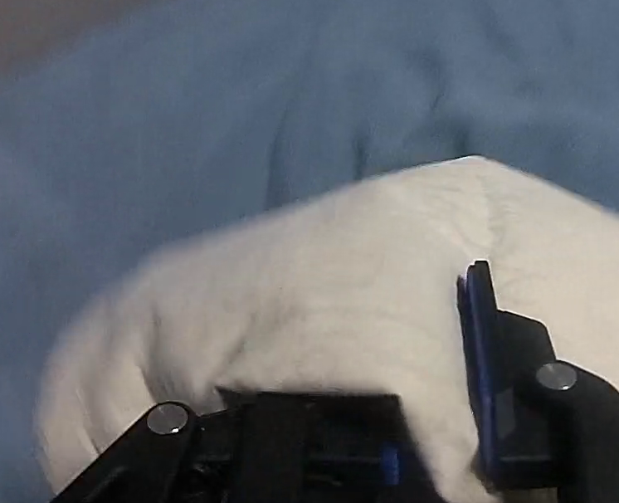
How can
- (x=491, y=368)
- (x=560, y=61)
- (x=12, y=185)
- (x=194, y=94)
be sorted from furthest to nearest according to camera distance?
1. (x=560, y=61)
2. (x=194, y=94)
3. (x=12, y=185)
4. (x=491, y=368)

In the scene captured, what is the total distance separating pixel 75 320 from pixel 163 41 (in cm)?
26.4

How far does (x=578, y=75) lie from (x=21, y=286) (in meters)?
0.493

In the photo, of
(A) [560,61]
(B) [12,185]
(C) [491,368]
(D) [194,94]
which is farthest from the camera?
(A) [560,61]

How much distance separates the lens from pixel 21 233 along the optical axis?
0.279 metres

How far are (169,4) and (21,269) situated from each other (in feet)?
1.013

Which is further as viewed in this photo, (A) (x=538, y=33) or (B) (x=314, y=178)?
(A) (x=538, y=33)

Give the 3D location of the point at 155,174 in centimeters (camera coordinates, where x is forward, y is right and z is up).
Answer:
(31.6, -10.1, 4.5)

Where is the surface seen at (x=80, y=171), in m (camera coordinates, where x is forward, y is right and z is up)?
(0.313, -0.155, 0.045)

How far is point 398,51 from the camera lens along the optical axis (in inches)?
16.10

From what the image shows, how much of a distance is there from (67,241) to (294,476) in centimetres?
25.6

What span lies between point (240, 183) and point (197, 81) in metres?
0.112

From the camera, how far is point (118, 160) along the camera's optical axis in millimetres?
321

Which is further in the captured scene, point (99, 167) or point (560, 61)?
point (560, 61)

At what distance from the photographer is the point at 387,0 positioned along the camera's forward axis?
1.571 feet

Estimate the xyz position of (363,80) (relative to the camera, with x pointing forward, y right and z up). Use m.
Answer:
(0.372, 0.039, 0.129)

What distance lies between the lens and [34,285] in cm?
25.8

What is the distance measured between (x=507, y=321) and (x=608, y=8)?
26.31 inches

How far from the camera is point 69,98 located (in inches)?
13.90

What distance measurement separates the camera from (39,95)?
353mm

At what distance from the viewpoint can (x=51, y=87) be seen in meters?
0.360

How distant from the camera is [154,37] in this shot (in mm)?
408
